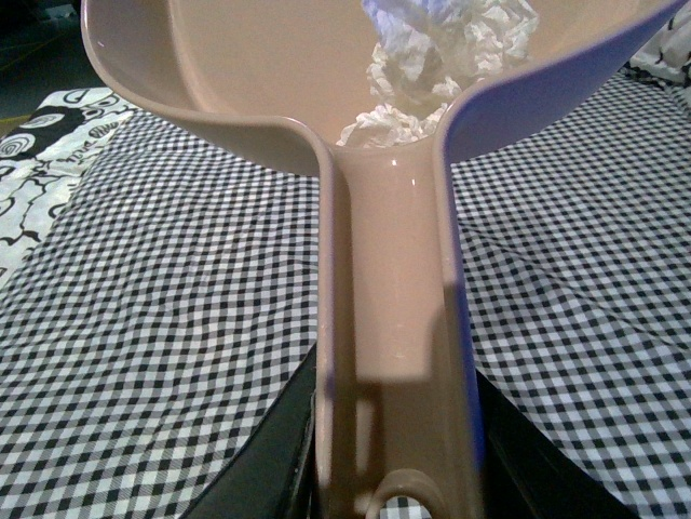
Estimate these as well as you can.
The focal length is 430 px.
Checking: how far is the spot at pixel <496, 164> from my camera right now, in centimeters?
80.3 centimeters or so.
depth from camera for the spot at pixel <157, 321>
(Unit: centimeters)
It's 53.3 centimeters away.
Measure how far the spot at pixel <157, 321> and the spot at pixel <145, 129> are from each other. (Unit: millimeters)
approx 577 millimeters
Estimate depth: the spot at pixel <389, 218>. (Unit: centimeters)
10.3 centimeters, roughly.
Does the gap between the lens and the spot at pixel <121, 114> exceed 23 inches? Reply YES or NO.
YES.
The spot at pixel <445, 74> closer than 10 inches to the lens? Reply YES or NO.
YES.
